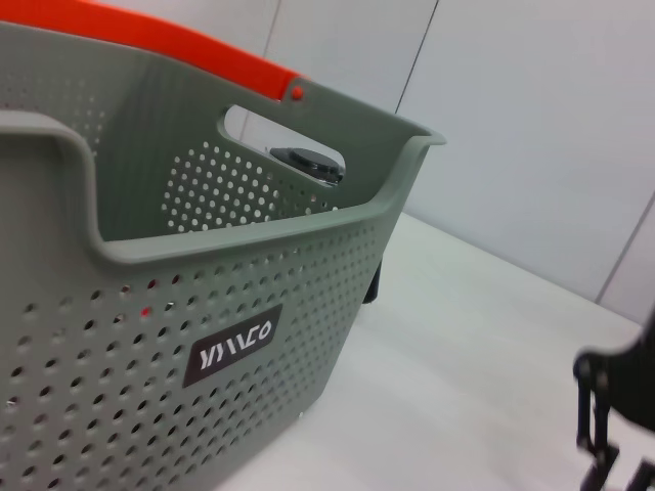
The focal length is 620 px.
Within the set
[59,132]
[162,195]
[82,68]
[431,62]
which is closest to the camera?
[59,132]

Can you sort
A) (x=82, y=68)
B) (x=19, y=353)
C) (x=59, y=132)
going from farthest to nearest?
1. (x=82, y=68)
2. (x=19, y=353)
3. (x=59, y=132)

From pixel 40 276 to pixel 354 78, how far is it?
2.857 ft

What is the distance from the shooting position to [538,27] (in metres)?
0.83

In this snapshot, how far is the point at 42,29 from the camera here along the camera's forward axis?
40.0 cm

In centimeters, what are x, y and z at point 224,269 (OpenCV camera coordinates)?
(-3.4, 0.7, 22.3)

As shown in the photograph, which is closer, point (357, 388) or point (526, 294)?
point (357, 388)

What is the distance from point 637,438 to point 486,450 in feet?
0.58

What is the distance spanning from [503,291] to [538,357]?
163mm

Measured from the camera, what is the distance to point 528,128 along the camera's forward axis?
862 mm

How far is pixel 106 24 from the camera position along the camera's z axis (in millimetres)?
434

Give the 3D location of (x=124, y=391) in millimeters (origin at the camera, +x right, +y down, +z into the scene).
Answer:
(-67, 48, 213)

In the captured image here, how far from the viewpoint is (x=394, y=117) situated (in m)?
0.40

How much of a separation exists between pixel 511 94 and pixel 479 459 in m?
0.59

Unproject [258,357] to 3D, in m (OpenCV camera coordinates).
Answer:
(-0.028, 0.049, 0.282)

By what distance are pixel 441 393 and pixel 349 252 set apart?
0.707 feet

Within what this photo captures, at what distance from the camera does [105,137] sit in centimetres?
46.4

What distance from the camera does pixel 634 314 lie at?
0.83 m

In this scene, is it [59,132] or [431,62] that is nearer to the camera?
[59,132]

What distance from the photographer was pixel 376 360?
49.9 centimetres

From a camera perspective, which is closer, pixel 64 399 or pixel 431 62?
pixel 64 399

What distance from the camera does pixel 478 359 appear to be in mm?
565

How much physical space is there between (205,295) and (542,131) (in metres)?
0.74
